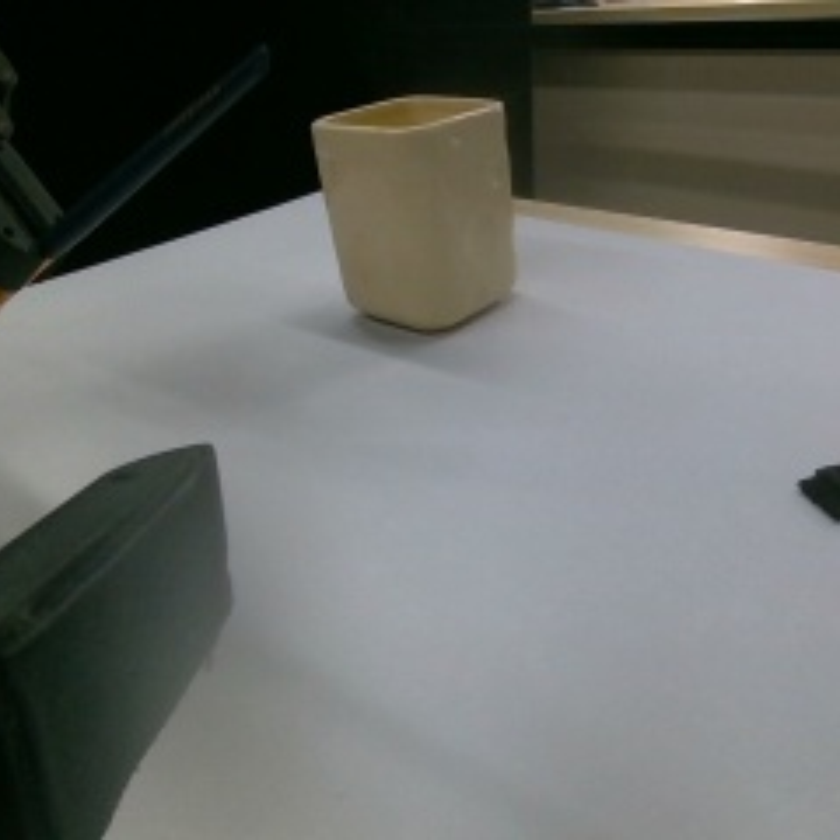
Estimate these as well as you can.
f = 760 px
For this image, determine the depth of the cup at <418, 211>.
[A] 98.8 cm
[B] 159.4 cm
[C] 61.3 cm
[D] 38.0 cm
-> [D]
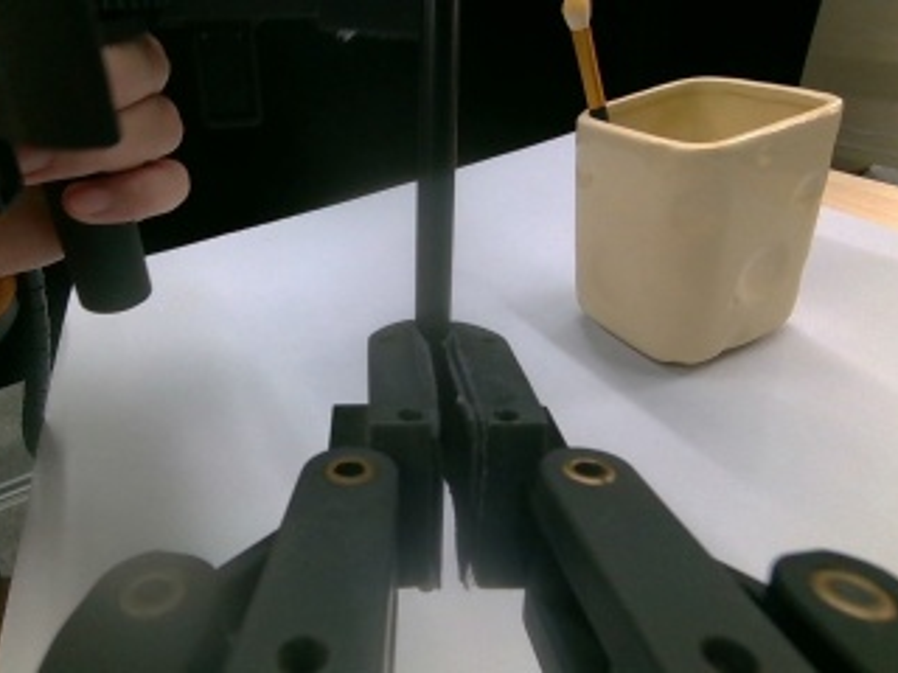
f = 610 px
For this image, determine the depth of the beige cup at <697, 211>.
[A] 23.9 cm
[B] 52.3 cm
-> [A]
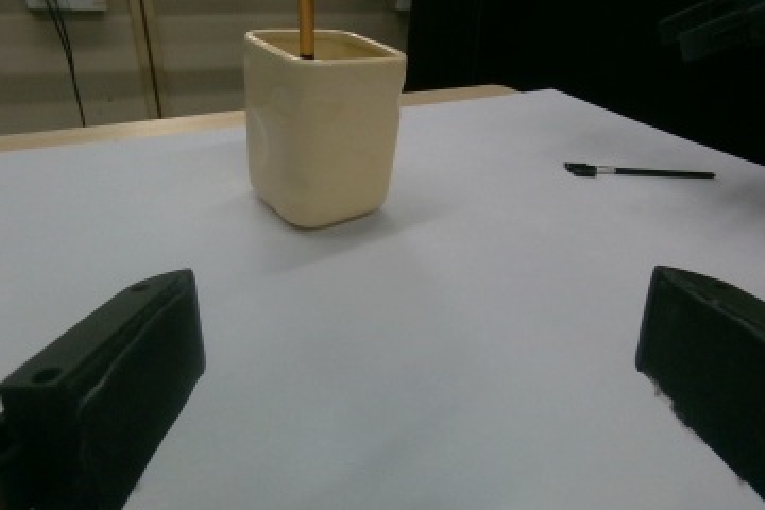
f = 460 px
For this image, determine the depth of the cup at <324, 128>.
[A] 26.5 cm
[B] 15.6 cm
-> [A]
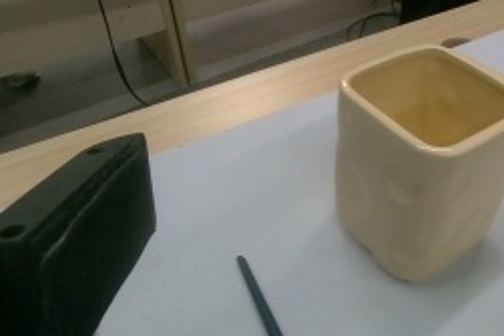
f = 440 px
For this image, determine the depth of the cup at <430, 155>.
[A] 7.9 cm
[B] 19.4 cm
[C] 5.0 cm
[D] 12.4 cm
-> [B]
